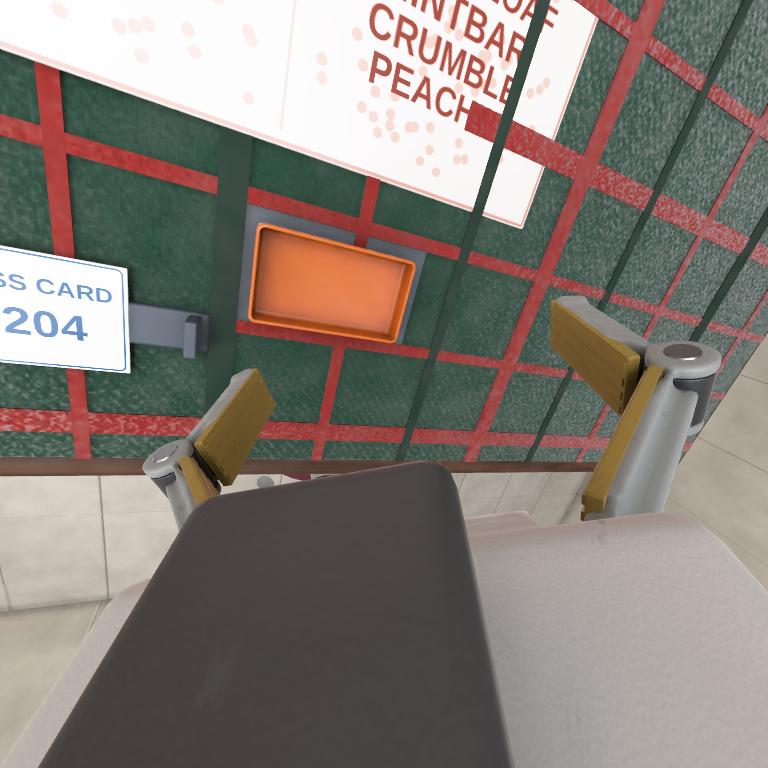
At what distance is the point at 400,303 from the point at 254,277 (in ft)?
0.443

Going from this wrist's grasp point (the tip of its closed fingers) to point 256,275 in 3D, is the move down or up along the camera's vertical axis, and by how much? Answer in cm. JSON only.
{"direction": "up", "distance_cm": 8.0}

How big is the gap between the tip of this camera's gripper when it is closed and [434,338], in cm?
22.2

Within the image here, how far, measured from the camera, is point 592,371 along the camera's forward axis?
0.421 ft

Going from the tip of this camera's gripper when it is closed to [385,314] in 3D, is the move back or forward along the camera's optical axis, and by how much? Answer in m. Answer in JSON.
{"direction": "forward", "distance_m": 0.176}

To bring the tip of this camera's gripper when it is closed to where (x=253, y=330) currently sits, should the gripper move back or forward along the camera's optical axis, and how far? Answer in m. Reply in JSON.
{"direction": "forward", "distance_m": 0.149}

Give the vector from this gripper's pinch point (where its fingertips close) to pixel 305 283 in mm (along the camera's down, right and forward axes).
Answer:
(-78, -79, 139)

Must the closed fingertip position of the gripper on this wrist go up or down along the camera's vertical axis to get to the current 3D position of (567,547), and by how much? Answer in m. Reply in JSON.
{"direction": "down", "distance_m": 0.036}

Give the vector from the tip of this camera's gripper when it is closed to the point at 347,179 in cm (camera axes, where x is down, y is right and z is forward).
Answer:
(-16.2, -3.9, 12.2)

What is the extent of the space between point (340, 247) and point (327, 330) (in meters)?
0.075

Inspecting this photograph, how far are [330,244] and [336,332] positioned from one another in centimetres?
7.7

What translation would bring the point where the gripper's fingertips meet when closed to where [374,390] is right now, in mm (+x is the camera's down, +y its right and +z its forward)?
(21, -19, 220)

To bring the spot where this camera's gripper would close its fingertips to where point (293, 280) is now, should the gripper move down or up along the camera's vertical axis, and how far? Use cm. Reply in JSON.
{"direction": "up", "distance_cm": 7.9}

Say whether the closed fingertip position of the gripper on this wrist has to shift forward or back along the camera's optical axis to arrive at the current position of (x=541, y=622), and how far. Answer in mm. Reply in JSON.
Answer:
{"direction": "back", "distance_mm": 133}

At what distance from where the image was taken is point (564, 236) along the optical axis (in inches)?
15.00

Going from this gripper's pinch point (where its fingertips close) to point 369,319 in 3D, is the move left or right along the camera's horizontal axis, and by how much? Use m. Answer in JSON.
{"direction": "left", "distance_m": 0.023}

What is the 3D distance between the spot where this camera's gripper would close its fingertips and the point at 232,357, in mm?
216

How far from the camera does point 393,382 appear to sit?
1.298 feet

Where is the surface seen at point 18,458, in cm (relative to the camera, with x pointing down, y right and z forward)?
(6.7, -33.1, 31.0)

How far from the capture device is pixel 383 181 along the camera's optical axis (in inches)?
11.87
